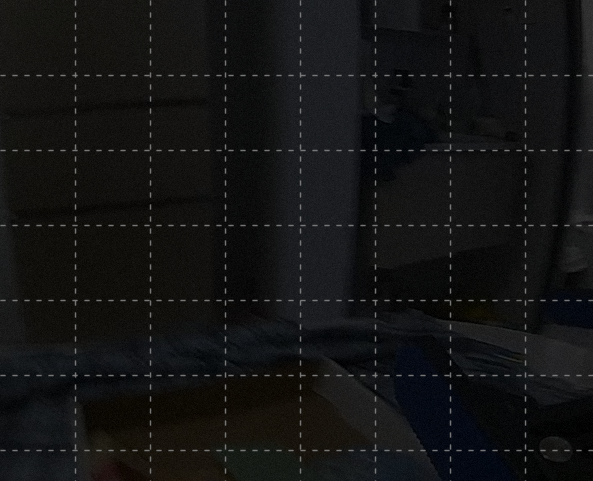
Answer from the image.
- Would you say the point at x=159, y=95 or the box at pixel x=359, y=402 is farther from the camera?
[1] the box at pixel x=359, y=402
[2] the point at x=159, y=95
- [2]
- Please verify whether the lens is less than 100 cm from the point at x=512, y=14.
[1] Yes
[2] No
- [2]
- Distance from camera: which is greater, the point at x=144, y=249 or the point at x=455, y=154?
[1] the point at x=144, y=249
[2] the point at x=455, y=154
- [2]
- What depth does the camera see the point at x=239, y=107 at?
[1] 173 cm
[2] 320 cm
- [1]
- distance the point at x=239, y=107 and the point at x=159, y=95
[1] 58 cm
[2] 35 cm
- [1]
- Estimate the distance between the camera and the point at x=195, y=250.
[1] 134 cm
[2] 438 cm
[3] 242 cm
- [1]
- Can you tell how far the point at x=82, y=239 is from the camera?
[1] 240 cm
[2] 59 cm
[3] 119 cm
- [3]
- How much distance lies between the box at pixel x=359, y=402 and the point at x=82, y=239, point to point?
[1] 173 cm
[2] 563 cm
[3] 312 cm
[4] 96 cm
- [4]
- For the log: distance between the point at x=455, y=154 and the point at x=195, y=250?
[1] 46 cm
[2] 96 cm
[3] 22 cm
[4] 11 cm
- [2]
